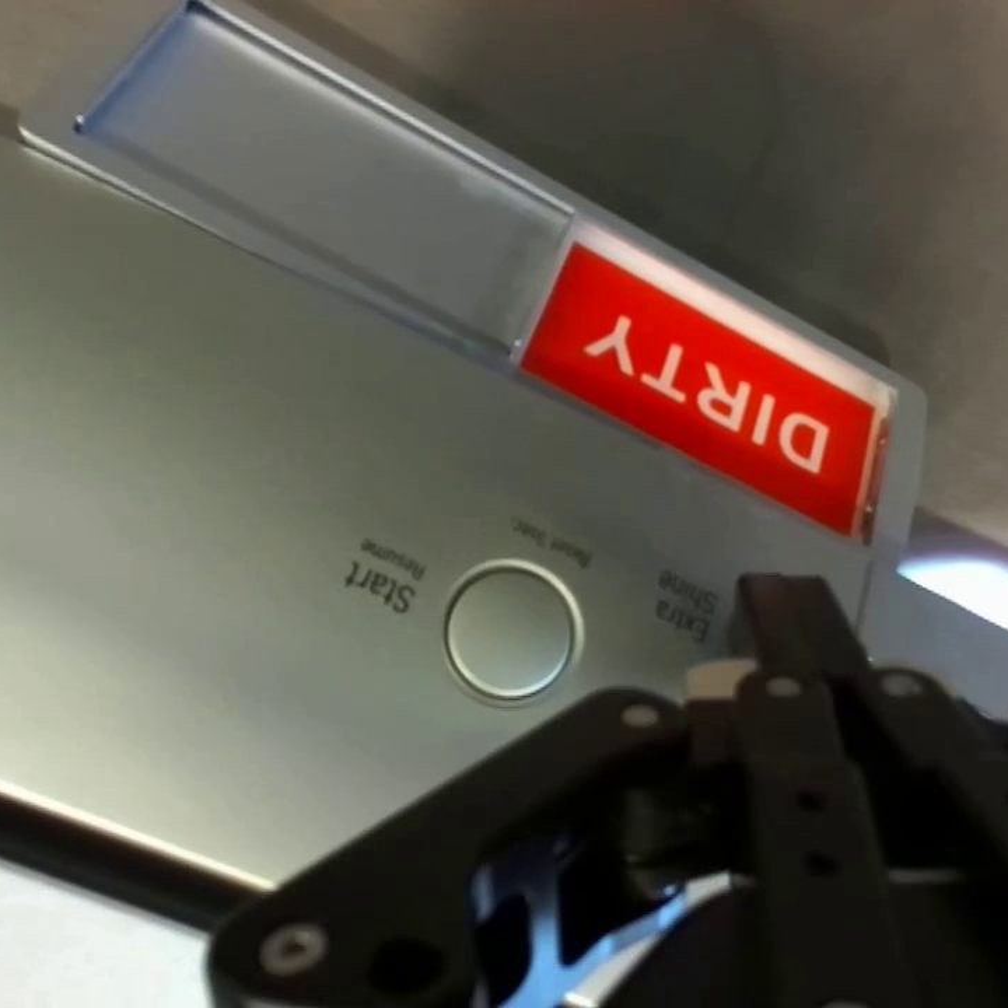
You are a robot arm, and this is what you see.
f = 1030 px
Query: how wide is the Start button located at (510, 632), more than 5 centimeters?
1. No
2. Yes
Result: 1
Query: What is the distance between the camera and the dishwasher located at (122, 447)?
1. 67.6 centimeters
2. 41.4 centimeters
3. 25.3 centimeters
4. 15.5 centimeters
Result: 4
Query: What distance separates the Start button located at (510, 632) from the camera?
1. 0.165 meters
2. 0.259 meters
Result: 1
